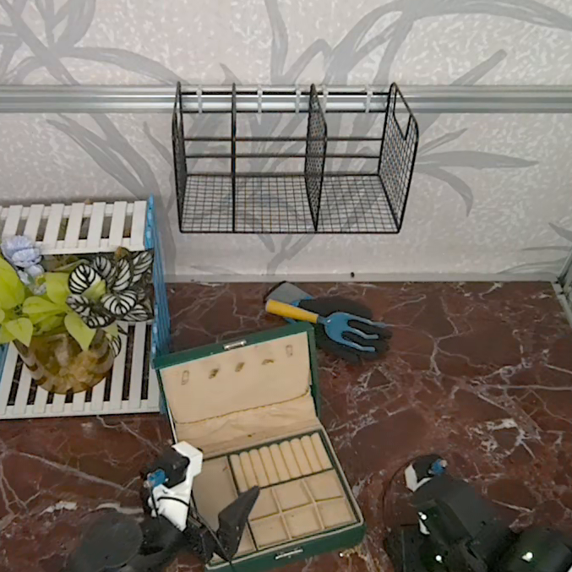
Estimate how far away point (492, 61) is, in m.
0.944
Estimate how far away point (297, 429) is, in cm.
95.4
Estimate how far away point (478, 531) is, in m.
0.632
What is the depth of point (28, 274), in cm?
87.8
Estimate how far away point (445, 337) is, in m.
1.147
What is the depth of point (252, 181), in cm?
112.2
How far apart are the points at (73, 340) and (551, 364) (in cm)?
81.7
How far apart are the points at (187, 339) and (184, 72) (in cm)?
46.1
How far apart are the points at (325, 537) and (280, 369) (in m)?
0.241
